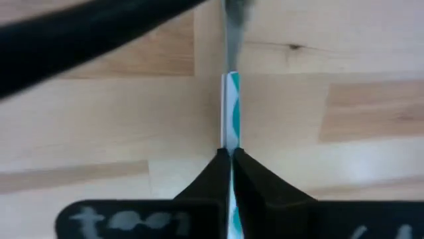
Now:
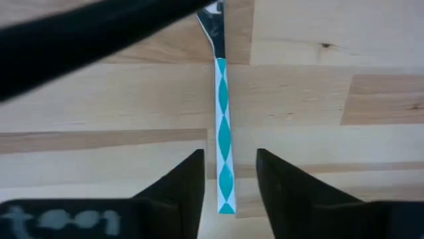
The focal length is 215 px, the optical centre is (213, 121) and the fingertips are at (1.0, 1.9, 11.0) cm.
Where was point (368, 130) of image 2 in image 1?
[350, 147]
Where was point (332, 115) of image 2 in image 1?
[307, 133]
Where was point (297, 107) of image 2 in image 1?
[262, 126]
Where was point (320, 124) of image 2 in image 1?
[292, 145]
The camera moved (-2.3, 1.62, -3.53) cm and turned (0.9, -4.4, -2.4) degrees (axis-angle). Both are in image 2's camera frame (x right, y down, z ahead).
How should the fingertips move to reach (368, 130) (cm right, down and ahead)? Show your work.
Match in image 1: (350, 147)
Lens distortion: small
Corrected for the turn = (350, 147) rotated by (-0.9, 4.4, 2.4) degrees = (373, 158)
Shift in y = 158 - 130 = 28 px
Pixels from centre = 158 - 121 = 37 px
Depth = (focal length · move down - pixels from centre · move ahead) / shift = (215 · 1.62 - 37 · (-3.53)) / 28 = (348.3 - (-130.61)) / 28 = 478.91 / 28 = 17.1 cm
Right of the camera ≈ 12.5 cm
Down from the camera ≈ 0.7 cm
Offset = (right, down, depth) - fingertips = (12.5, 0.7, 17.1) - (1.0, 1.9, 11.0) = (11.5, -1.2, 6.1) cm
If I closed now, would that point be between the fingertips? no
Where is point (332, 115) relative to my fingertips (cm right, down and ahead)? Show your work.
Match in image 1: (307, 133)
Lens distortion: small
Corrected for the turn = (307, 133) rotated by (-0.9, 4.4, 2.4) degrees = (327, 141)
Shift in y = 141 - 115 = 26 px
Pixels from centre = 141 - 121 = 20 px
Depth = (focal length · move down - pixels from centre · move ahead) / shift = (215 · 1.62 - 20 · (-3.53)) / 26 = (348.3 - (-70.6)) / 26 = 418.9 / 26 = 16.1 cm
Right of the camera = (x - centre x) · depth / focal length = (332 - 213) · 16.1 / 215 = 8.9 cm
Down from the camera = (y - centre y) · depth / focal length = (115 - 121) · 16.1 / 215 = -0.4 cm
Offset = (right, down, depth) - fingertips = (8.9, -0.4, 16.1) - (1.0, 1.9, 11.0) = (7.9, -2.3, 5.1) cm
If I closed now, would that point be between the fingertips? no
